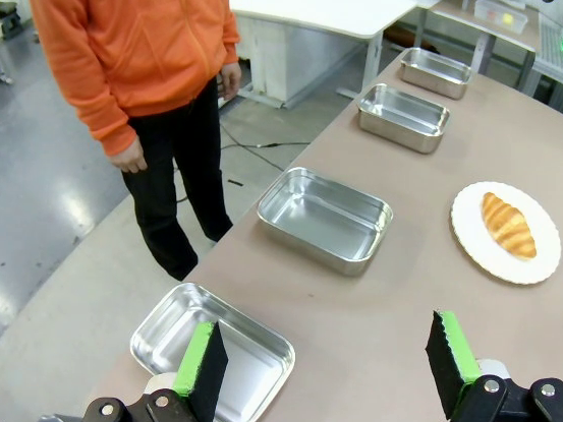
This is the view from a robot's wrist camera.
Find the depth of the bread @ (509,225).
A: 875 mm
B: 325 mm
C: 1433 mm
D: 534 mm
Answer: D
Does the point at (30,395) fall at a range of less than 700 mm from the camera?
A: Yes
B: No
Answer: B
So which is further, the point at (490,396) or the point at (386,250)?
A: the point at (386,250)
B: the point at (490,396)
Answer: A
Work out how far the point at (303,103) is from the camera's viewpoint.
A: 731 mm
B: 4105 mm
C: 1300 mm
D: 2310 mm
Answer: D
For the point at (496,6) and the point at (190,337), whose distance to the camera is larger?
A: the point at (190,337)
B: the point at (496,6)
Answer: B
